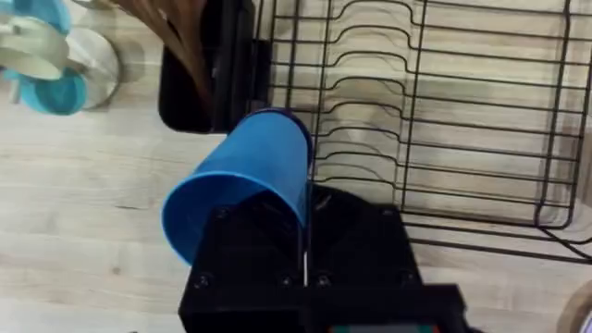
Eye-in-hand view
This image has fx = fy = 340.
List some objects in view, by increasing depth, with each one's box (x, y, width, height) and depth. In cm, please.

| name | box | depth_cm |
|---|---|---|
| wooden utensil | [112, 0, 101, 113] | 25.5 |
| beige cup | [0, 17, 69, 63] | 28.7 |
| black wire dish rack | [255, 0, 337, 264] | 41.0 |

